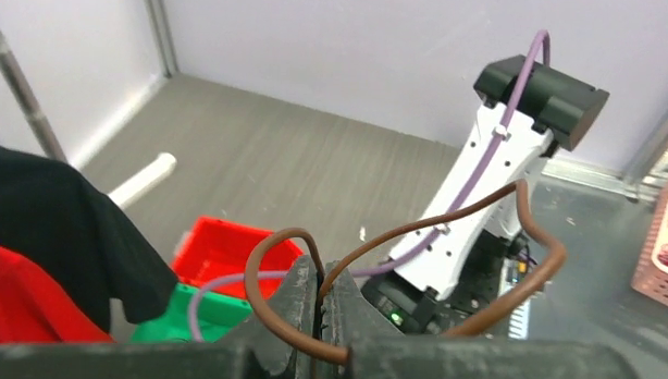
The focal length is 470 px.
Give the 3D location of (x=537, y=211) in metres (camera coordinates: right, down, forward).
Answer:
(0.372, 0.041, 0.863)

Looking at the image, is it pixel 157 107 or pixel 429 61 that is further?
pixel 157 107

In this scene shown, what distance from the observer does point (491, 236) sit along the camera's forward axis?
66.7 centimetres

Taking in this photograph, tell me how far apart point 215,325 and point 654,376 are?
63.9 centimetres

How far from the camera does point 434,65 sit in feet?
2.948

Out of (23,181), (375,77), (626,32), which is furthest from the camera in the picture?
(375,77)

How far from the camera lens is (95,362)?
0.108ft

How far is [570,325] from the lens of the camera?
716mm

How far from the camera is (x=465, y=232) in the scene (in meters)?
0.419

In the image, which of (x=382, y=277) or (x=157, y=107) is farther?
(x=157, y=107)

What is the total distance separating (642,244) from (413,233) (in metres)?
0.606

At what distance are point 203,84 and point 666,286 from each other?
0.967 metres

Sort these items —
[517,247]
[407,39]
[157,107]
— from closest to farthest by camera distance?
1. [517,247]
2. [407,39]
3. [157,107]

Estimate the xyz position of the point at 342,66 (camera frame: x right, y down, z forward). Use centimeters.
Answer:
(1.6, -24.8, 96.6)

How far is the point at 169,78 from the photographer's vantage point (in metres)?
1.109

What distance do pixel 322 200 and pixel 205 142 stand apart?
0.283 metres

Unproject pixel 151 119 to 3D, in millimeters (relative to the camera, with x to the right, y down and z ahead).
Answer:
(-388, -149, 995)

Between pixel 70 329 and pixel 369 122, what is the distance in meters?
0.724

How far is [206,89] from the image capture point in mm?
1071

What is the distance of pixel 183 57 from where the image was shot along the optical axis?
1088 millimetres

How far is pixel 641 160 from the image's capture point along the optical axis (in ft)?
2.914

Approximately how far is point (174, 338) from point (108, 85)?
551 mm

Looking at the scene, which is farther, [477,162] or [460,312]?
[460,312]
